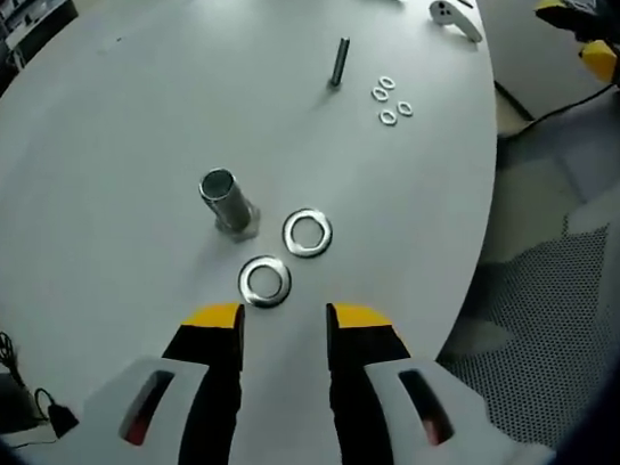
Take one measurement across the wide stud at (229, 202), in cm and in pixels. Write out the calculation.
Actual size ≈ 1.7 cm
Opposite edges: (215, 213), (243, 194)
Apparent size = √((243 − 215)² + (213 − 194)²) = 34 px
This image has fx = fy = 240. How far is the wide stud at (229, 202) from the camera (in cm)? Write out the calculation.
Distance = focal length × actual size ÷ apparent size = 240 × 1.7 ÷ 34 = 12.0 cm
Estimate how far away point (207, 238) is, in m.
0.167
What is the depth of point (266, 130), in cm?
20.1
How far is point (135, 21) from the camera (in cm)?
31.1
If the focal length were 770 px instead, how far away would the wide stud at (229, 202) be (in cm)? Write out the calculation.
Distance = focal length × actual size ÷ apparent size = 770 × 1.7 ÷ 34 = 38.5 cm
